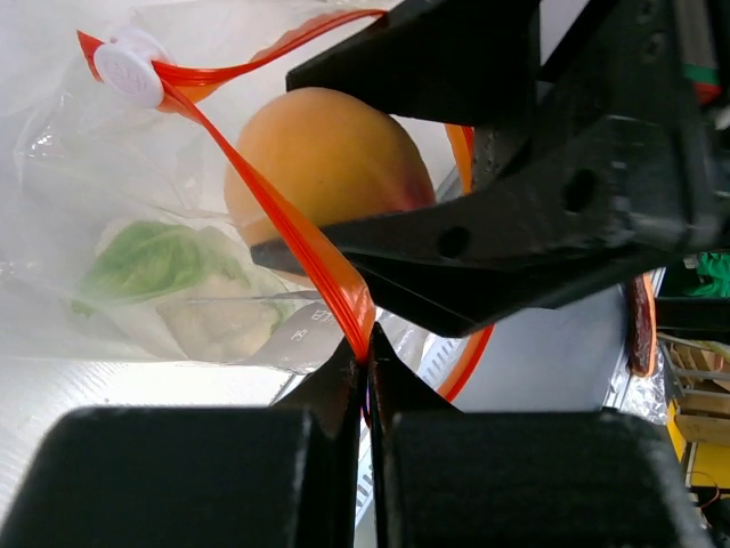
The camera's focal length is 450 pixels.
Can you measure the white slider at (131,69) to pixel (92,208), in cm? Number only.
18.0
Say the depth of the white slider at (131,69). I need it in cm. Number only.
15.9
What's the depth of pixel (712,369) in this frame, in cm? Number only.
329.6
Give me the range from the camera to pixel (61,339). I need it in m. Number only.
0.285
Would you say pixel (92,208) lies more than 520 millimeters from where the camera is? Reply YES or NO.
NO
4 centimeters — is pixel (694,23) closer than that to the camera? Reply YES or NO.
NO
